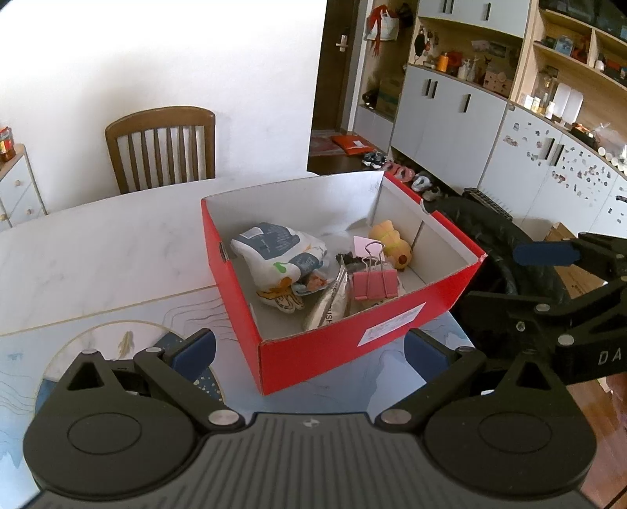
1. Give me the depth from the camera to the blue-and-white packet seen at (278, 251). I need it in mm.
About 342 millimeters
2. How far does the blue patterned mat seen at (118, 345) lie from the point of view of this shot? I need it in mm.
About 282 millimeters
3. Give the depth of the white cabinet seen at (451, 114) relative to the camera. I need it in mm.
About 1732 millimeters
